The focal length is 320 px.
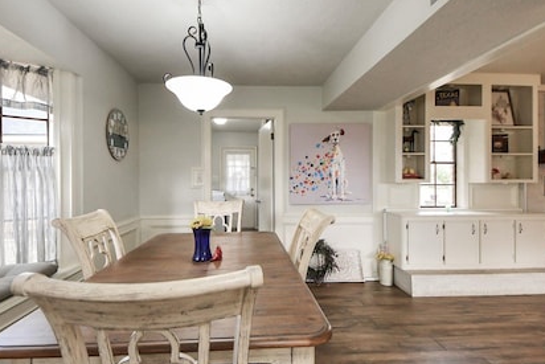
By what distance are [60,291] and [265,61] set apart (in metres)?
2.91

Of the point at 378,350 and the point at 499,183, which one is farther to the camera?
the point at 499,183

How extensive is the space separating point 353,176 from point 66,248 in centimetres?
308

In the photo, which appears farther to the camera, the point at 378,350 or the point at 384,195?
the point at 384,195

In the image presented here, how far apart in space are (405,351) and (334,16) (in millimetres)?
2406

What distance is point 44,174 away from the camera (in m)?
2.29

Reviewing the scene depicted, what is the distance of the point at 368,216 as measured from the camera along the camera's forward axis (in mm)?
4026

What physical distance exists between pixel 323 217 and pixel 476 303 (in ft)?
8.13

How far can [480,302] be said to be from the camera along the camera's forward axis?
3.23 metres

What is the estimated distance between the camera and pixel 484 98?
3801 mm

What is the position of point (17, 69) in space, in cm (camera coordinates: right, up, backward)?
(-175, 77, -219)

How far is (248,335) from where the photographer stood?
708 mm

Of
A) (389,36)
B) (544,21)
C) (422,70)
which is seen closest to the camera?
(544,21)

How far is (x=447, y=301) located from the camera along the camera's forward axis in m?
3.27

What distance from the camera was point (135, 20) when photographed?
2282mm

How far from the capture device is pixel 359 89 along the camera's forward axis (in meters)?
3.02

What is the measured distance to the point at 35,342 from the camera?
0.87 meters

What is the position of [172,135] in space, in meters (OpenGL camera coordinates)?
(-1.22, 0.56, -3.90)

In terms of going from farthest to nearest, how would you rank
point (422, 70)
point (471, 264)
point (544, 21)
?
1. point (471, 264)
2. point (422, 70)
3. point (544, 21)

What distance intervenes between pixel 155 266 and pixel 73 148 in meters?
1.35

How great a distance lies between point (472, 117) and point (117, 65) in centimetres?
390

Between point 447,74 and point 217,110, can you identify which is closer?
point 447,74

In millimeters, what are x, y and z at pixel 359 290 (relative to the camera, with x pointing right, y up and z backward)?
(961, -1210, -3603)
